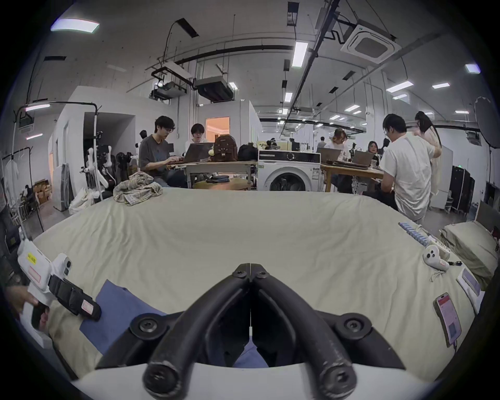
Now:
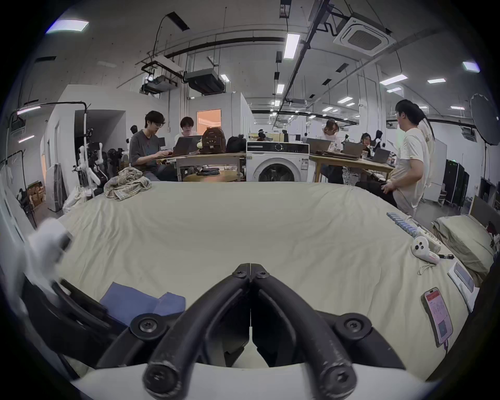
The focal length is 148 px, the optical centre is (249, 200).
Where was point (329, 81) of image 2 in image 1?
[336, 89]
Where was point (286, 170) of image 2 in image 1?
[297, 179]
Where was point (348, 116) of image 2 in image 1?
[354, 124]
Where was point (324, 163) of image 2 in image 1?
[334, 172]
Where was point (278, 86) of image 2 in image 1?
[286, 94]
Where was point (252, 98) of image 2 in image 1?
[260, 106]
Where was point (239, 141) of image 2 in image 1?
[250, 149]
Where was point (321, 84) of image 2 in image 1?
[328, 92]
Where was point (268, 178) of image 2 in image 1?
[278, 187]
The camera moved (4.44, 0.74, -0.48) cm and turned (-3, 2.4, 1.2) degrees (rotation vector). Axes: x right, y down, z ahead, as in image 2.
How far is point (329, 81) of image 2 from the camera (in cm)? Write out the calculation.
Same point in image 1: (336, 89)
Lens distortion: too large to triangulate
Estimated depth ~ 521.3 cm
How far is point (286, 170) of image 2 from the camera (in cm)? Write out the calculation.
Same point in image 1: (297, 179)
Lens distortion: small
With the camera's turn undone = (297, 179) rotated by (3, -2.4, -1.2) degrees = (290, 170)
Disparity in x = 290 - 286 = 4 px, too small to triangulate
Estimated depth ~ 136.0 cm
